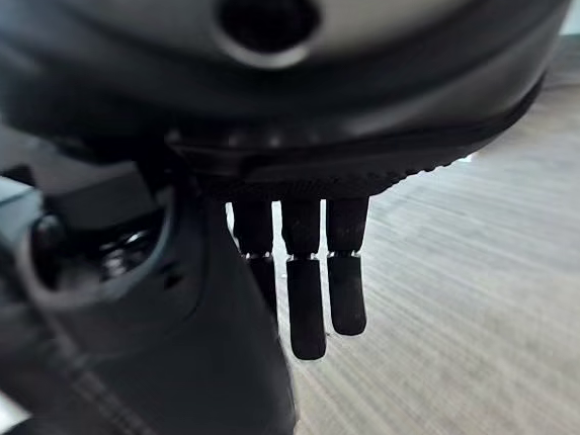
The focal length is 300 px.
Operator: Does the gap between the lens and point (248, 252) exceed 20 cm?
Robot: no
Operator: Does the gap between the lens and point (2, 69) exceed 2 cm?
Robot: yes
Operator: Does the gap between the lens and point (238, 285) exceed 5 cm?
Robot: yes
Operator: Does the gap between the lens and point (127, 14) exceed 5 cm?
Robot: no
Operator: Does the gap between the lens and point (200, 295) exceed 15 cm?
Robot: no
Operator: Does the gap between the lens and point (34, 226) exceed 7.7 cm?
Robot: no
